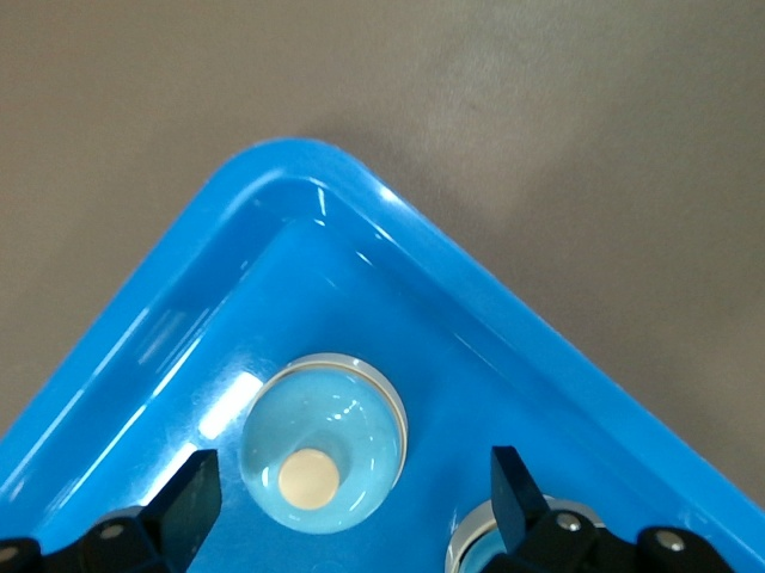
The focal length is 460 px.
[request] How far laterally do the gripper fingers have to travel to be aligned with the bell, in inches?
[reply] 0.4 inches to the left
